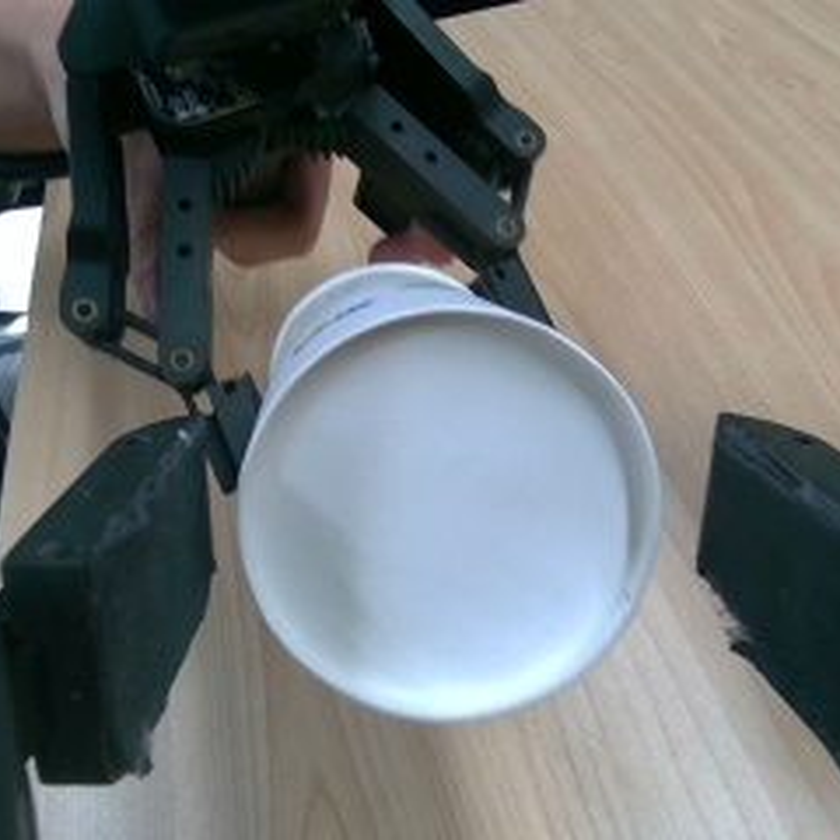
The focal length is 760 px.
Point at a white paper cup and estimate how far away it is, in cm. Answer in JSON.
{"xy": [449, 481], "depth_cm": 8.9}
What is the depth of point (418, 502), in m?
0.089
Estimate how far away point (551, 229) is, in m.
0.342
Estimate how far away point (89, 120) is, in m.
0.163
